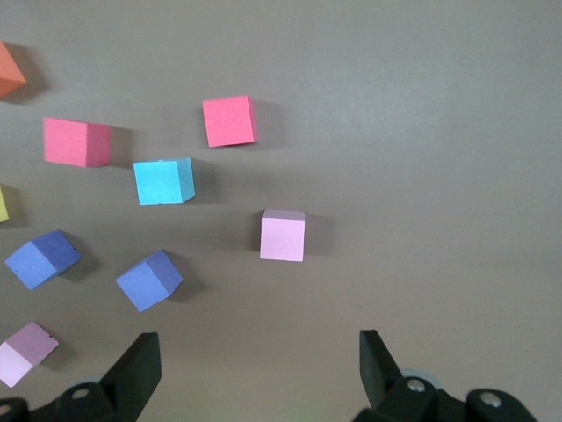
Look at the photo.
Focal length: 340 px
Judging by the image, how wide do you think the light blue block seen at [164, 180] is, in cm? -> 7.5 centimeters.
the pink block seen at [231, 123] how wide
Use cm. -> 6.5 centimeters.
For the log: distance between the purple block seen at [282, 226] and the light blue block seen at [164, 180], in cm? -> 17.3 centimeters.
